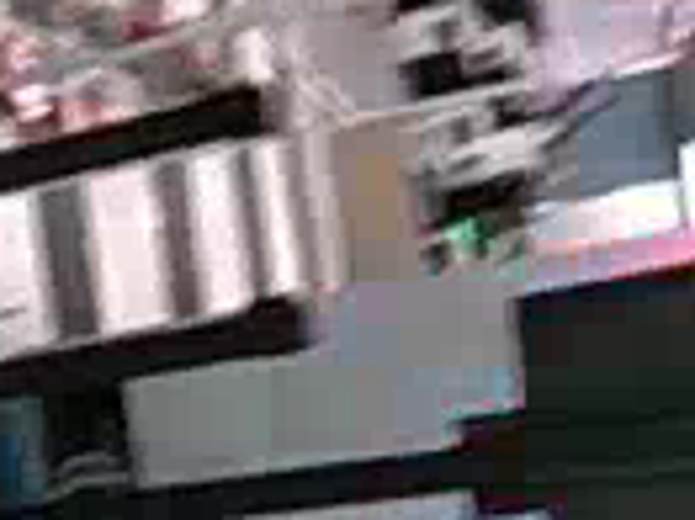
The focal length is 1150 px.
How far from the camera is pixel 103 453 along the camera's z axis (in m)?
2.207

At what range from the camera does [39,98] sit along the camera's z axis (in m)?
1.889

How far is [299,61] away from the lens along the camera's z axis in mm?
1778

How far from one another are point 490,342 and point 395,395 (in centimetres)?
18.8

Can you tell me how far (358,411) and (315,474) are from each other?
79.5cm

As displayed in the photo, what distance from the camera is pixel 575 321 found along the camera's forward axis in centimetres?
137.2

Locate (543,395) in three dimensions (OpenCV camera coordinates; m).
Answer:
(0.209, 0.151, 1.316)

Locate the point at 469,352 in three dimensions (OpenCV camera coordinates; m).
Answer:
(0.205, 0.167, 2.090)

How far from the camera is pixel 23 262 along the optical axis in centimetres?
270.5

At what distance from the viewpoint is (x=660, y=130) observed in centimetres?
711.0

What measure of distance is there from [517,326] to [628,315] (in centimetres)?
12.0

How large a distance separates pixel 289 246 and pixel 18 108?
11.286 ft

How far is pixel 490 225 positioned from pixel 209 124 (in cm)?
631.2

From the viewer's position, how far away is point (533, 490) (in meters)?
1.277

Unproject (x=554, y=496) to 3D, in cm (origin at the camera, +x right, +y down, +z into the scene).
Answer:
(21.8, 25.6, 128.1)

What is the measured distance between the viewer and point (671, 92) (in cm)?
712.1

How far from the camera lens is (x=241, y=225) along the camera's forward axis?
15.052ft
